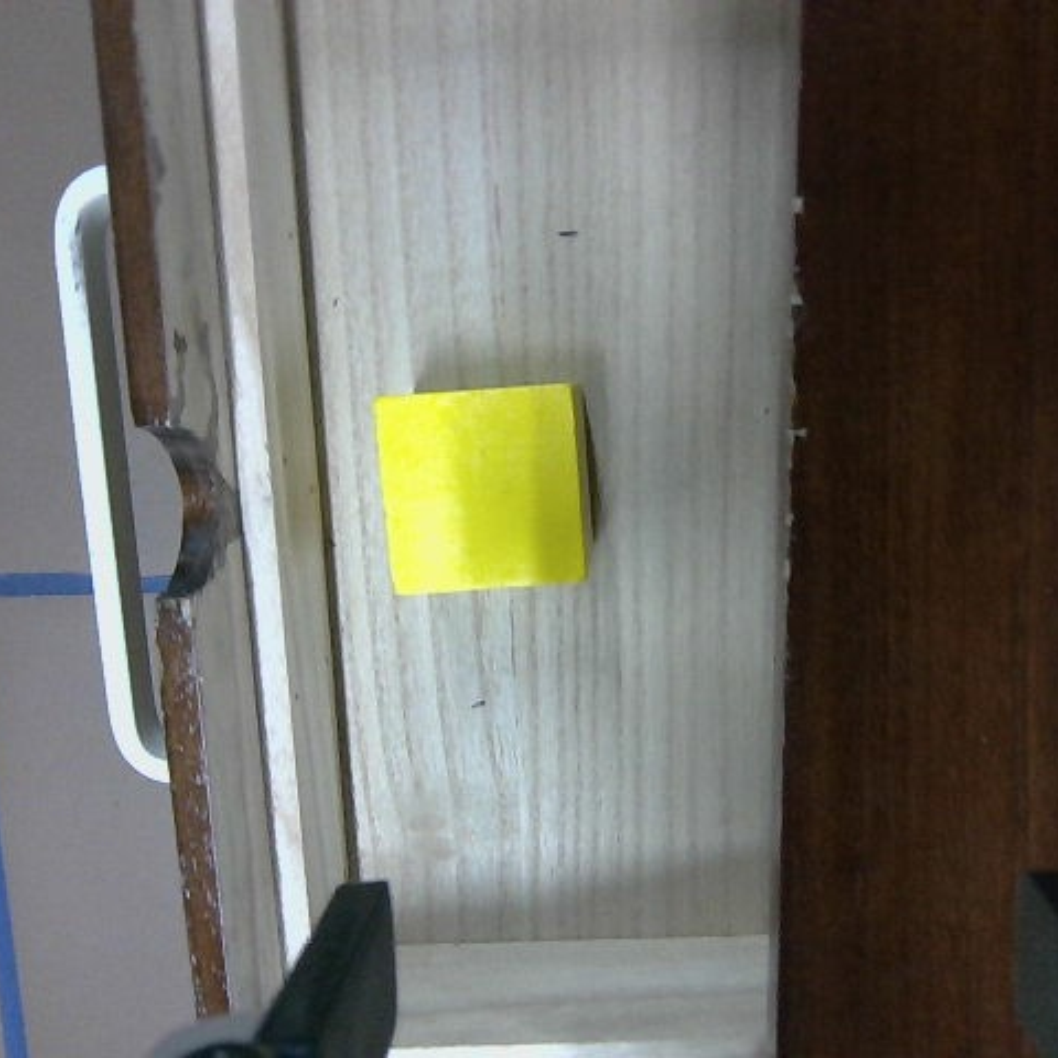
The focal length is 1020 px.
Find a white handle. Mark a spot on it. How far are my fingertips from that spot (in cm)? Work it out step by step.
Where the fingertips would meet: pixel (697, 899), depth ≈ 16.0 cm
White handle: pixel (80, 219), depth ≈ 25.8 cm
Ahead = object depth − fingertip depth = 25.8 − 16.0 = 9.8 cm
Right of the fingertips ≈ -14.8 cm
Down from the fingertips ≈ -13.7 cm
Total distance = √(ahead² + right² + down²) = √(9.8² + (-14.8)² + (-13.7)²) = 22.4 cm
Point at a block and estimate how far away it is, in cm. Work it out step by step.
Position in the image: (483, 468)
Edges: (382, 497), (586, 481)
Span in pixels = √((586 − 382)² + (497 − 481)²) = 205 px
Actual span ≈ 5.0 cm
Depth = focal length × actual span / span in pixels = 1020 × 5.0 / 205 = 24.9 cm
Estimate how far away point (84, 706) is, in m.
0.435
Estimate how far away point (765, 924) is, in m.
0.324
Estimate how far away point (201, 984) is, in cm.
25.0
